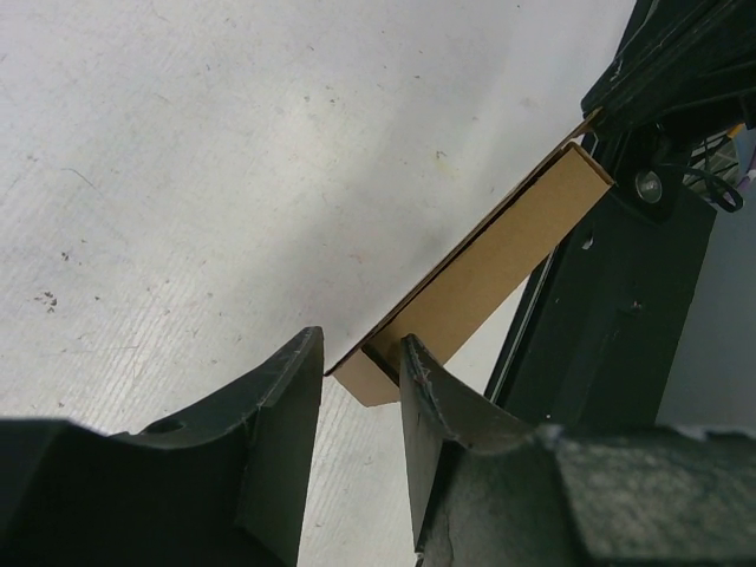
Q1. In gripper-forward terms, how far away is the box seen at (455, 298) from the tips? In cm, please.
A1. 2.4

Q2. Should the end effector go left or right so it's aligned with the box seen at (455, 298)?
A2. right

